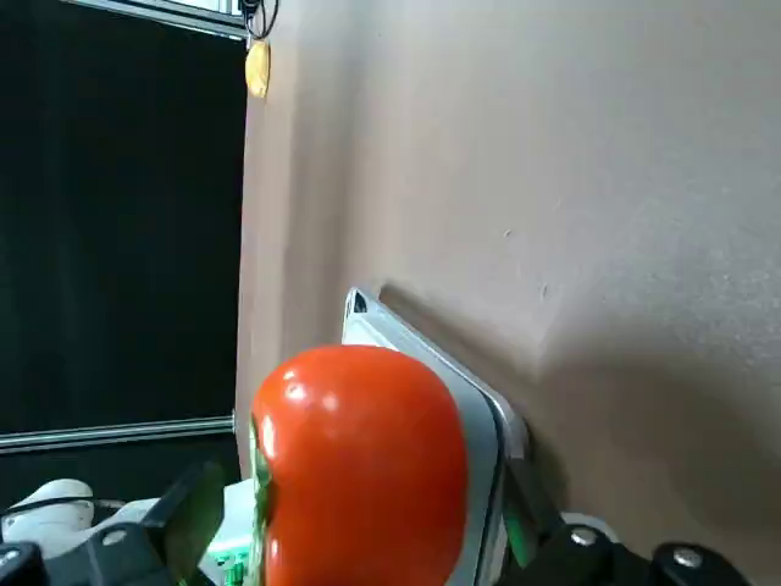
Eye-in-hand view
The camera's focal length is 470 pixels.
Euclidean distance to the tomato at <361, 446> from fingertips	3.2 cm
